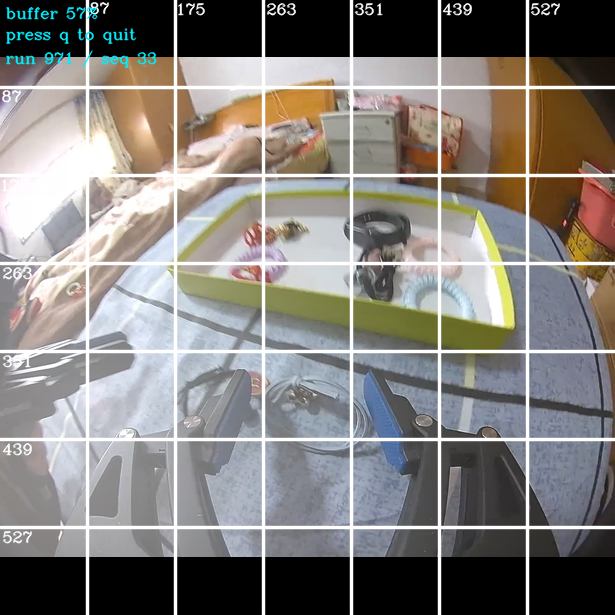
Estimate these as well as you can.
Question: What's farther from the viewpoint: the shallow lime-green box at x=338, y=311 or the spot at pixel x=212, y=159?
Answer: The spot at pixel x=212, y=159

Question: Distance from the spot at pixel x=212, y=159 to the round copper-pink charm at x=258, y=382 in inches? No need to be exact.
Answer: 57 in

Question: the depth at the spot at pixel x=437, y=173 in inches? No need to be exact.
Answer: 42 in

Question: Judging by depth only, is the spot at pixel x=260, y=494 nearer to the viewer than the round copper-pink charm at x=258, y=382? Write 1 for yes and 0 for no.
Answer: 1

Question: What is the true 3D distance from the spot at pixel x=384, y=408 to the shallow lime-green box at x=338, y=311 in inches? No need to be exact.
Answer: 3 in

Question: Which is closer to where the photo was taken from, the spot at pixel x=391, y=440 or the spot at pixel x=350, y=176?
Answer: The spot at pixel x=391, y=440

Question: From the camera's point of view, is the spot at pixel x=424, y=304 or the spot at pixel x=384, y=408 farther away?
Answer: The spot at pixel x=424, y=304

